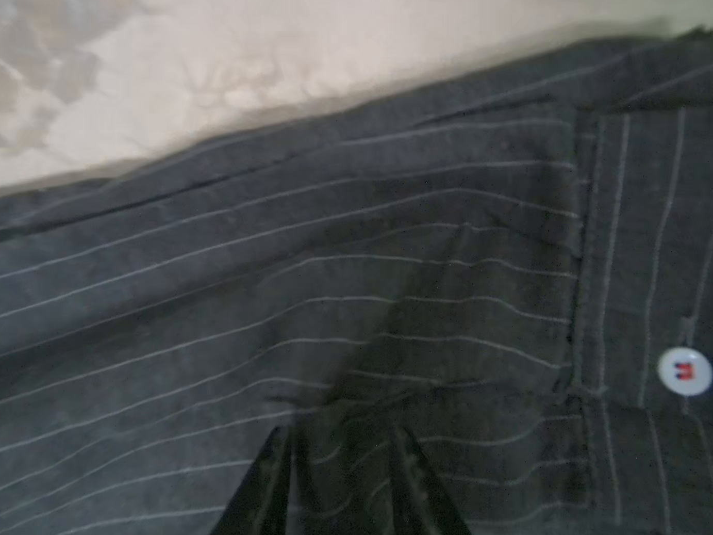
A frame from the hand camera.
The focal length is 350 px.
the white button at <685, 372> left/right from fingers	Right 9.4 cm
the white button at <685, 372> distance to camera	9.4 cm
